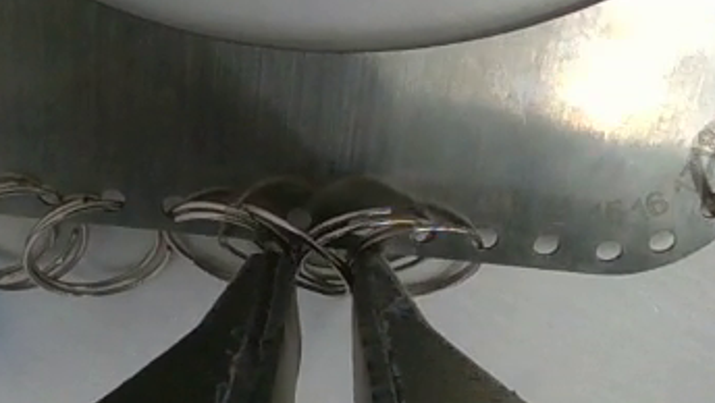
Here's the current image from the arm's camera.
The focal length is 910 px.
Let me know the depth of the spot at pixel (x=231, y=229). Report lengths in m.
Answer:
0.146m
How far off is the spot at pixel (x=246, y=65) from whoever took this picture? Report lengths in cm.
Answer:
13.5cm
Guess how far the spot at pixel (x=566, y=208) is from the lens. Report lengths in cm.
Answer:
14.5cm
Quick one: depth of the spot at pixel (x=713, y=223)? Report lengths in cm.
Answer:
14.7cm
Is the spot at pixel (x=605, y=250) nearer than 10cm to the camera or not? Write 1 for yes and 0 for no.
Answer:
0
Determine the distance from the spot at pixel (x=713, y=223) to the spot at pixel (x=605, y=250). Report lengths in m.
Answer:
0.017m
